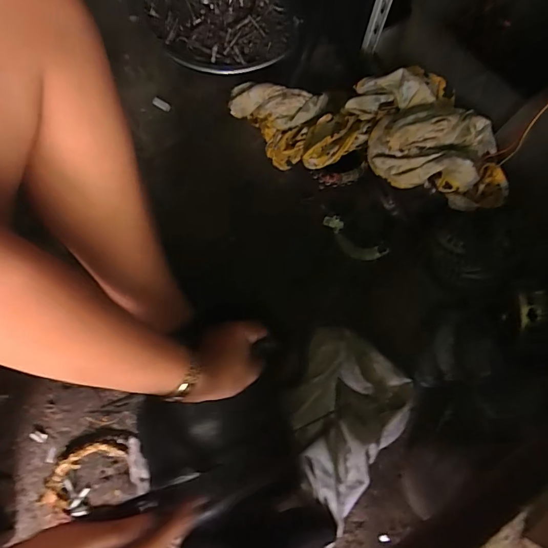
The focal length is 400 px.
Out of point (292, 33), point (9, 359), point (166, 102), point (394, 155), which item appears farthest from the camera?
point (166, 102)

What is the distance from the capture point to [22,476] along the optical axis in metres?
0.573

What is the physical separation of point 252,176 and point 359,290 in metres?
0.271

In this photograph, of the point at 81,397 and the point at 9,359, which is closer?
the point at 9,359

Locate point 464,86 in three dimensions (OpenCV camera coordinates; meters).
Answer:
(0.256, -0.252, 0.541)

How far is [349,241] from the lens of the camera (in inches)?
26.75

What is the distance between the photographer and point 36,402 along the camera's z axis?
1.947 ft

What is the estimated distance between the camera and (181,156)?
28.27 inches

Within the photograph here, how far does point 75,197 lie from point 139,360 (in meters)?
0.145

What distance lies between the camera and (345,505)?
0.558m

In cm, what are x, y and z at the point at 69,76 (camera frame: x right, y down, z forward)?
(-14.9, -14.4, 29.3)

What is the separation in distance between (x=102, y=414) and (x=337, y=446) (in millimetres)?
345

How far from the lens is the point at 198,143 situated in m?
0.718

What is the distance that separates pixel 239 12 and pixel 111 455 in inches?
27.74

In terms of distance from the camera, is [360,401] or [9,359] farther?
[360,401]

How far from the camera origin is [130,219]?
1.191ft

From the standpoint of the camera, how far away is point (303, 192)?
0.690m

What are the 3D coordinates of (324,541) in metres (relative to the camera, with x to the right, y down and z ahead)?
(0.069, 0.365, 0.550)

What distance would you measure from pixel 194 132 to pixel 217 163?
6.9cm

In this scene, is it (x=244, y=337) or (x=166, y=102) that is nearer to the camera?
(x=244, y=337)

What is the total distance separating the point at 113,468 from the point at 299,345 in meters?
0.327

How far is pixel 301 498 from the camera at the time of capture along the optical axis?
1.781ft

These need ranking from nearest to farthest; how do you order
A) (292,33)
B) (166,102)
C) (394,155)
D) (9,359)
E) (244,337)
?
(9,359) → (244,337) → (394,155) → (292,33) → (166,102)
